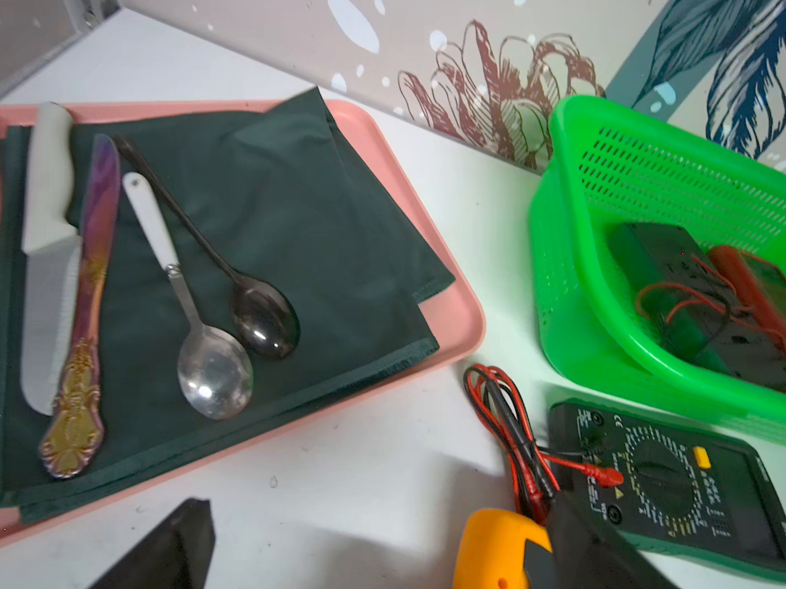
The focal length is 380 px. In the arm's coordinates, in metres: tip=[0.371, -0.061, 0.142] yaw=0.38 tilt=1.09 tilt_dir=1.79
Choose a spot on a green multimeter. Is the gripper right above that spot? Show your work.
Green multimeter: at (696, 502)
Where the gripper would land: (311, 540)
Gap right in the image ≈ 0.243 m
Gap up in the image ≈ 0.020 m
Image right, in the arm's axes = (cos(yaw), sin(yaw)) = (cos(0.38), sin(0.38)) = (0.929, 0.371)
Image up, in the arm's axes = (-sin(yaw), cos(yaw)) = (-0.371, 0.929)
Move = gap right · image right + gap up · image up = 0.243 · (0.929, 0.371) + 0.020 · (-0.371, 0.929) = (0.218, 0.109) m
New position = tip + move = (0.371, -0.061) + (0.218, 0.109) = (0.589, 0.048) m
Length of the move = √(0.218² + 0.109²) = 0.244 m
Lined up (within 0.02 m)? 0.244 ≥ 0.02, so no
